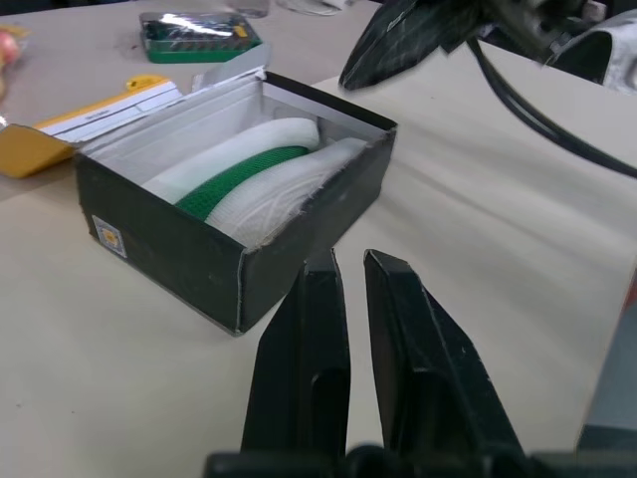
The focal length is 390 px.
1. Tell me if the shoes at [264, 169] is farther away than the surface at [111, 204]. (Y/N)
Y.
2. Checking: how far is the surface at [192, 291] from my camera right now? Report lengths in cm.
The depth is 21.9 cm.
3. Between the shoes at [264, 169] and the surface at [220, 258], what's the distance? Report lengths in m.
Roughly 0.083 m.
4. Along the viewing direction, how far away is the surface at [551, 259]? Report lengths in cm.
30.4 cm from the camera.
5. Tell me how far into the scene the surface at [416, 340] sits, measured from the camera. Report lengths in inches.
It's roughly 2.6 in from the lens.
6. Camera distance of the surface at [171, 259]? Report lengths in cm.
Depth: 21.3 cm.
